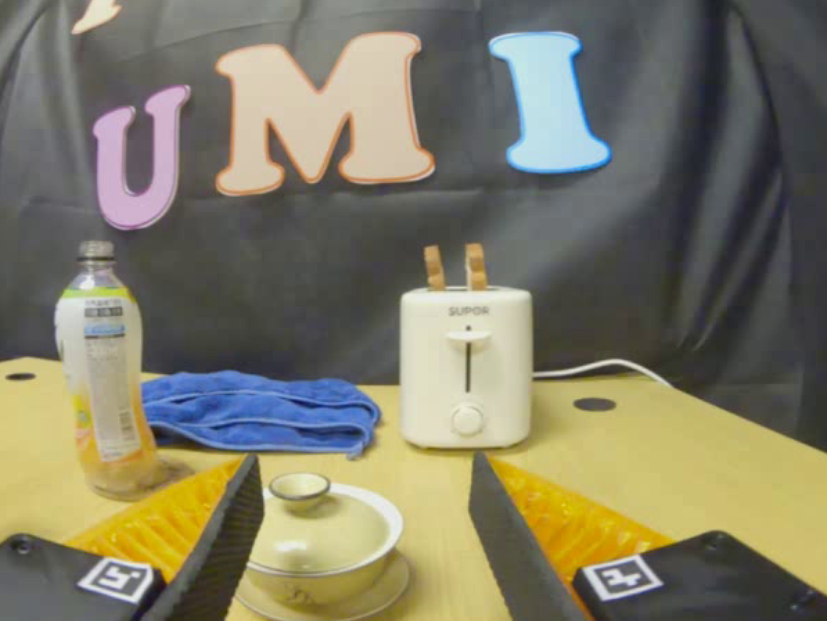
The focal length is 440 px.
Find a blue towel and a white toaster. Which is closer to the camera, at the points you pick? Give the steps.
Blue towel: pixel (227, 409), depth ≈ 45.4 cm
White toaster: pixel (461, 326), depth ≈ 40.7 cm
Compare the depths: 40.7 < 45.4
Closer to the camera: white toaster
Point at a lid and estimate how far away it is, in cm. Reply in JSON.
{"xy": [326, 527], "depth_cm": 17.3}
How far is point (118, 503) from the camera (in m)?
0.272
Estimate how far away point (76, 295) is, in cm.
27.7
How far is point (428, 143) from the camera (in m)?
0.749
